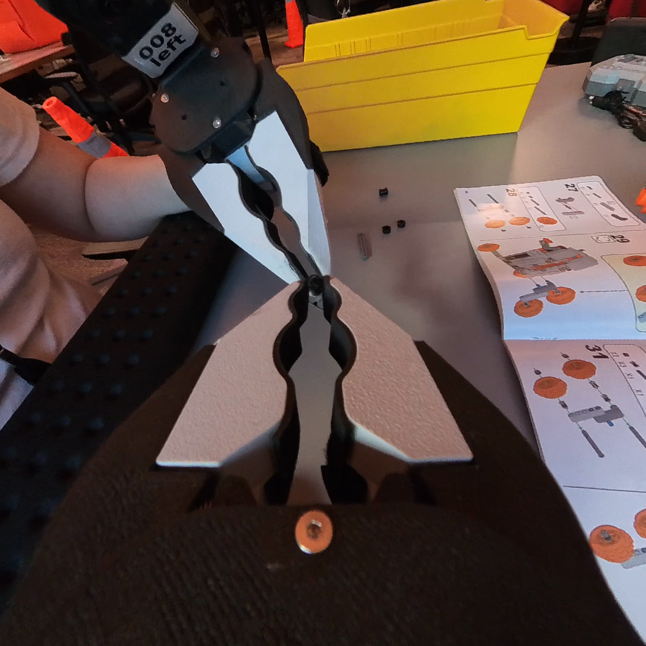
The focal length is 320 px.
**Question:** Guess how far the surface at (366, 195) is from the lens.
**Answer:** 33.6 cm or so.

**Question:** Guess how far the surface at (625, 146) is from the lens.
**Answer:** 31.8 cm or so.

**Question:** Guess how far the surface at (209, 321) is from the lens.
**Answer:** 25.7 cm or so.

